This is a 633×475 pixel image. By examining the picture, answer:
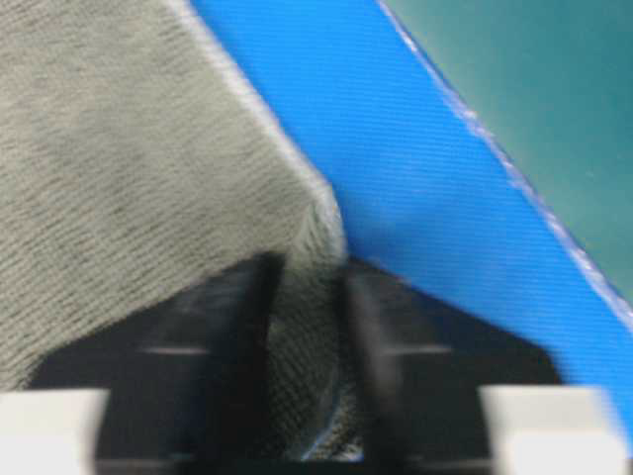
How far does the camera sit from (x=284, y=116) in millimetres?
169

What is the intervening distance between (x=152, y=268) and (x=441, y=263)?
0.072 metres

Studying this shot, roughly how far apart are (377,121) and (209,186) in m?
0.046

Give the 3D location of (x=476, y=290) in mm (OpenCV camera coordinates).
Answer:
(39, 10, 154)

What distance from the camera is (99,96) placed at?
166 mm

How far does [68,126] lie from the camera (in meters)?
0.165

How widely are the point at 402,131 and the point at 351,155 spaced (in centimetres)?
1.4

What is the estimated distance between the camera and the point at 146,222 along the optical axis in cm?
16.3

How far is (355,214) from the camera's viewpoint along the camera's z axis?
0.158m

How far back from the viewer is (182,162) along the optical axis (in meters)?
0.165

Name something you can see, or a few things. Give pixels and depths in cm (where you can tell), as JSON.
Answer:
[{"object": "pale hem", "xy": [248, 99]}, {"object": "blue sheet", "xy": [415, 198], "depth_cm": 15.4}]

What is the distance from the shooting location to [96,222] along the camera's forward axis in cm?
16.3

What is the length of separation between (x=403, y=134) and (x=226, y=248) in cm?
5.3

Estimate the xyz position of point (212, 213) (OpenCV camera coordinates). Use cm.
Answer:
(-2.6, -0.9, 16.5)

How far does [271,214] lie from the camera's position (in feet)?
0.543
